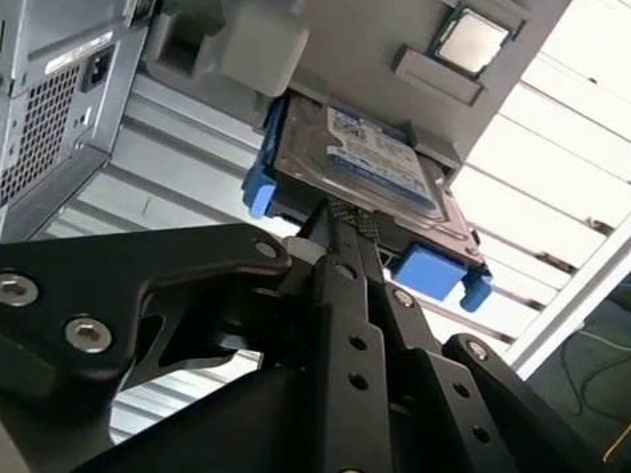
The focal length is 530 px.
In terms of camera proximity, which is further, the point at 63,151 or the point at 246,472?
the point at 63,151

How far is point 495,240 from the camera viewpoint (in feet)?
1.33

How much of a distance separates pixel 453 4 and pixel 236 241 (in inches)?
10.22

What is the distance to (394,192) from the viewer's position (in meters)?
0.25

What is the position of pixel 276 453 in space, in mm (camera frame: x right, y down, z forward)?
(-5, 30, 72)

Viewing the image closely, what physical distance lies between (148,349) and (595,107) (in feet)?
1.17

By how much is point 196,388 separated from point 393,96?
0.32 meters

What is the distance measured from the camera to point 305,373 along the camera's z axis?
0.09 metres

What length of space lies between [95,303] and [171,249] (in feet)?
0.07

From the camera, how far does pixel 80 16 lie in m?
0.22

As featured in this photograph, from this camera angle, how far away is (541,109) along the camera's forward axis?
1.169 ft

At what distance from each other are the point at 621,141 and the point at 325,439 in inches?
14.76

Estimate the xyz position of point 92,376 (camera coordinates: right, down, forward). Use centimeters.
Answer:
(-2.9, 1.8, 6.6)

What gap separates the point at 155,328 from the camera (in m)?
0.09

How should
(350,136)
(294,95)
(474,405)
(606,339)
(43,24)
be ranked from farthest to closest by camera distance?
1. (606,339)
2. (294,95)
3. (350,136)
4. (43,24)
5. (474,405)

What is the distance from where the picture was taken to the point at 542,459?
9.4 cm

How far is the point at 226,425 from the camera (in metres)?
0.07

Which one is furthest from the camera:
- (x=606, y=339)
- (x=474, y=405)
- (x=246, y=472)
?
(x=606, y=339)

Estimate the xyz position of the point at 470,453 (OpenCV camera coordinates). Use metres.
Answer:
(0.023, 0.032, 0.077)

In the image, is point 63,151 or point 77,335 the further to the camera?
point 63,151

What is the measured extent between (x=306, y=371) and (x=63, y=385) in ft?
0.12

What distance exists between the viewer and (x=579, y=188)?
38.3cm
